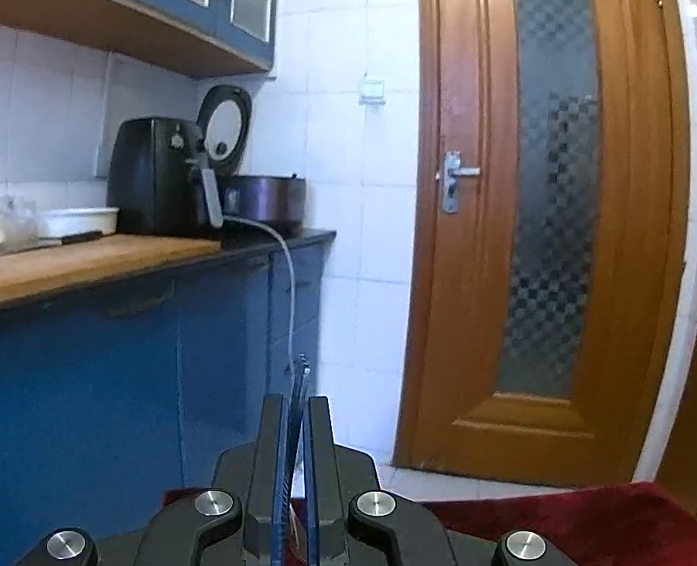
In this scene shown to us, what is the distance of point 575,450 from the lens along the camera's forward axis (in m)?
1.38

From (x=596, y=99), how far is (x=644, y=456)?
114.4 centimetres

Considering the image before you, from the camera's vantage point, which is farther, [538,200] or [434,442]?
[434,442]

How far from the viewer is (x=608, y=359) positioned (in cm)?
132.1

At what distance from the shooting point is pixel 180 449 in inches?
33.14

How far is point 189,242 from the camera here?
88.6 cm

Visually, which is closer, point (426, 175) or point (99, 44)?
point (99, 44)

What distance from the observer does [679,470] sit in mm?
1044

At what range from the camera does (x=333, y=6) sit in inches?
54.59

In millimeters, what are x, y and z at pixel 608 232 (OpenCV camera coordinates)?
(778, -149, 1271)

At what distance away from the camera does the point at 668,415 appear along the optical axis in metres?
1.26

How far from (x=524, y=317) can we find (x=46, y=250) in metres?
1.26

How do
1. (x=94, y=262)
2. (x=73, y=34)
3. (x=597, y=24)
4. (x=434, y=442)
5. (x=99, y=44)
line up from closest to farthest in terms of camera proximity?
(x=94, y=262), (x=73, y=34), (x=99, y=44), (x=597, y=24), (x=434, y=442)

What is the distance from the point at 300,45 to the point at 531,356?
1.24 metres

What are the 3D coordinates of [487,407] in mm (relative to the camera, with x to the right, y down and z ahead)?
(449, 394, 1445)

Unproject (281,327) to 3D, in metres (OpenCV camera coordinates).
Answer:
(-0.175, 0.118, 1.252)

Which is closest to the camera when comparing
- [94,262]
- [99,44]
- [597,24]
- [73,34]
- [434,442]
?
[94,262]

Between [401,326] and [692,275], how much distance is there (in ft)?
3.17

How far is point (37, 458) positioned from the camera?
50.3cm

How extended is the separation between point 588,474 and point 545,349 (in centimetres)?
48.2

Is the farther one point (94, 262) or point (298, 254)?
point (298, 254)

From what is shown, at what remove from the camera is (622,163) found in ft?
4.01

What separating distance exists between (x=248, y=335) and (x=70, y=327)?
0.55m
